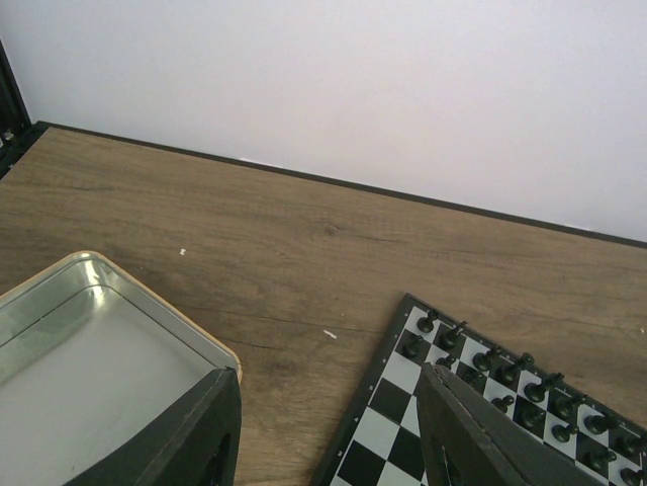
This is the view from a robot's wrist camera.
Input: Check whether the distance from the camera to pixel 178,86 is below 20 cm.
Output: no
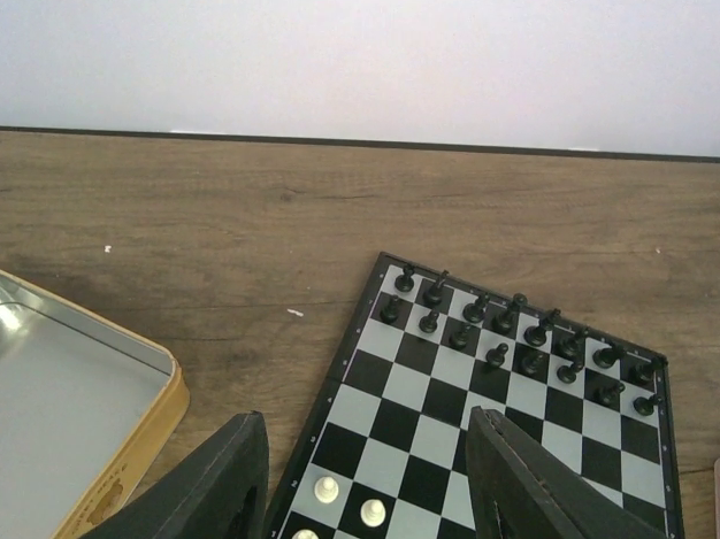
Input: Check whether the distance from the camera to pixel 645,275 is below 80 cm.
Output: yes
